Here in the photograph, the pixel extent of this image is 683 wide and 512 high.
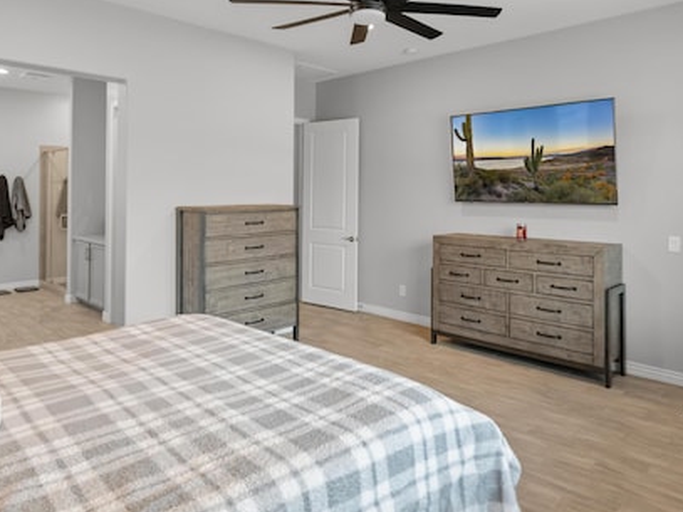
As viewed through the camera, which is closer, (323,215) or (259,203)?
(259,203)

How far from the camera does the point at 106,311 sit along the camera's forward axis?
17.4 feet

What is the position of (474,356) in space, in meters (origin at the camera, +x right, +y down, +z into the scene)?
(1.14, 0.86, 4.54)

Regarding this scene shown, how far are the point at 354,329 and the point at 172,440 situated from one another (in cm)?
394

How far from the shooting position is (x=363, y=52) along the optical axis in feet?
16.6

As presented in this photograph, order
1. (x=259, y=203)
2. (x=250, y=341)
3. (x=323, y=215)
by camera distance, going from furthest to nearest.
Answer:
(x=323, y=215) > (x=259, y=203) > (x=250, y=341)

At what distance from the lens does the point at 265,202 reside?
4927 mm

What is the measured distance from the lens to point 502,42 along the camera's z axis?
471 cm

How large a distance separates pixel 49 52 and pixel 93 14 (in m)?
0.45

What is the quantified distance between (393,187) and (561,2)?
2.50 metres

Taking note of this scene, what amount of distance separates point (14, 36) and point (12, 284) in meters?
4.74

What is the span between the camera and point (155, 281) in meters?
4.20

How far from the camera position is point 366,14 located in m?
2.60

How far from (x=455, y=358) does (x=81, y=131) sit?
490 cm

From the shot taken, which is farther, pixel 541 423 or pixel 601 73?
pixel 601 73

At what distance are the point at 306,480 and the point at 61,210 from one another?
22.8ft

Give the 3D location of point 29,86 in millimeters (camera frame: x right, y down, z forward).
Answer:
(-4060, -2210, 6618)

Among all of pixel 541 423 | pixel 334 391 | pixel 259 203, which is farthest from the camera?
pixel 259 203

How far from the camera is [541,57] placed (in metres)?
4.48

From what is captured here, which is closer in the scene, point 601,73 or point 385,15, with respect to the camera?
point 385,15

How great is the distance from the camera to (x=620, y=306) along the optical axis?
163 inches

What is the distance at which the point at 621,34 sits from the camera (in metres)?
4.01

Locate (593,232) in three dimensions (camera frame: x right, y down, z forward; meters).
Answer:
(2.09, -0.20, 4.32)
